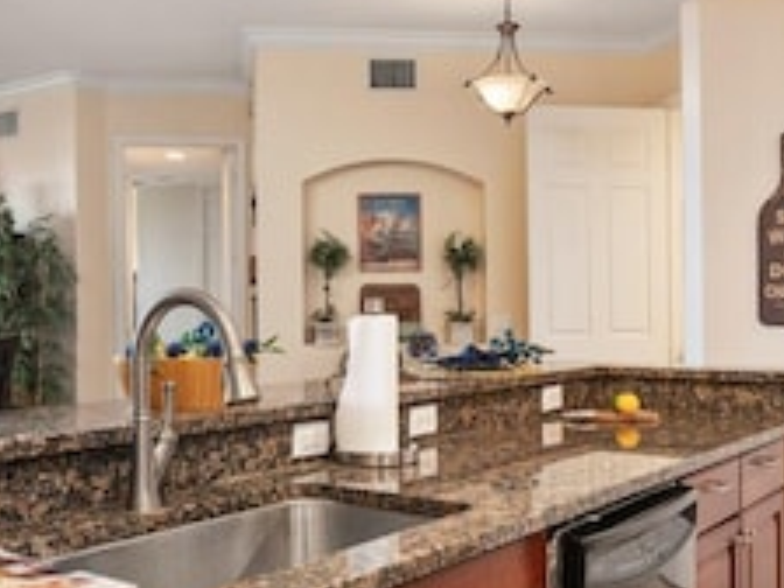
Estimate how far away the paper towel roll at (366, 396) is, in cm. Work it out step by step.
Endpoints: (366, 312), (366, 462)
Actual size ≈ 32.4 cm
Size in the image = 462 - 312 = 150 px
Focal length ≈ 1070 px
Depth = focal length × actual size / size in the image = 1070 × 32.4 / 150 = 231.1 cm
